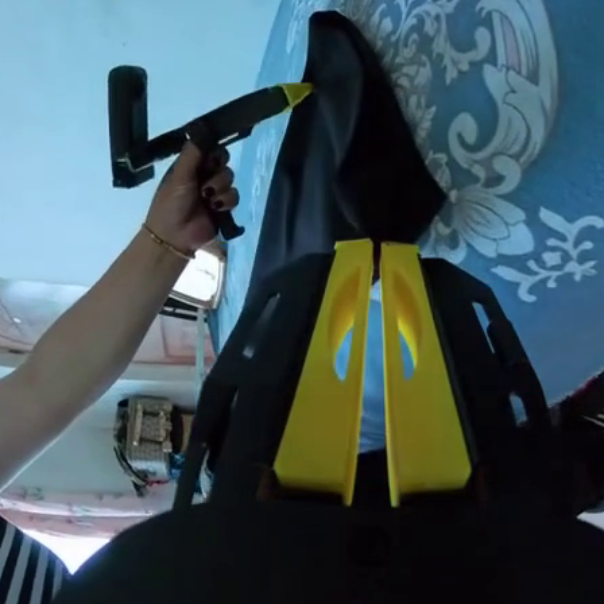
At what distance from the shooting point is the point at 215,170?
1.163ft

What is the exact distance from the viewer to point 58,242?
1.511 meters

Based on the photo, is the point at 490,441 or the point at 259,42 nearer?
the point at 490,441

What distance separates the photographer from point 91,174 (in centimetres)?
126.1

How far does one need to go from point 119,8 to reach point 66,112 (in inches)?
15.40

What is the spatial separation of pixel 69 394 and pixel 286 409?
431 mm

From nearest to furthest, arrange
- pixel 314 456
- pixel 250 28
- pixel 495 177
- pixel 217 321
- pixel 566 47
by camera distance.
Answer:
1. pixel 314 456
2. pixel 566 47
3. pixel 495 177
4. pixel 250 28
5. pixel 217 321

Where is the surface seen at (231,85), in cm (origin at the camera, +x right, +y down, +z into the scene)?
(-25.0, -67.4, 108.6)

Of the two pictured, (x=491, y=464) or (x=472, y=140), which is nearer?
(x=491, y=464)

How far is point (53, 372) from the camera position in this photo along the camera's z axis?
0.389 m

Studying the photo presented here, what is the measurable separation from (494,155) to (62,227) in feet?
5.644

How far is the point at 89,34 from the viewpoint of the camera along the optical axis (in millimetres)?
850

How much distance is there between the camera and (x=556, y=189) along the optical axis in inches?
5.46

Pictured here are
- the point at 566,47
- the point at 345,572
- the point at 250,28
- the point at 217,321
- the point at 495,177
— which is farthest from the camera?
the point at 217,321

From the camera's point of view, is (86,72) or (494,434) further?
(86,72)

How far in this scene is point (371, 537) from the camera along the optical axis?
2.00 inches

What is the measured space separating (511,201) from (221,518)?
0.550 ft

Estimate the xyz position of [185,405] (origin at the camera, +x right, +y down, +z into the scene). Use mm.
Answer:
(-989, 862, 3114)

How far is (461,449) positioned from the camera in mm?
63

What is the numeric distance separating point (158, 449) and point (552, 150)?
3.008 meters

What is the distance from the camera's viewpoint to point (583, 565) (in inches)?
1.51

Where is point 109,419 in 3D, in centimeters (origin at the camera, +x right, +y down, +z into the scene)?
(-179.1, 109.8, 327.4)

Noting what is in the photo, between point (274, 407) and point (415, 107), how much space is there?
0.639 feet
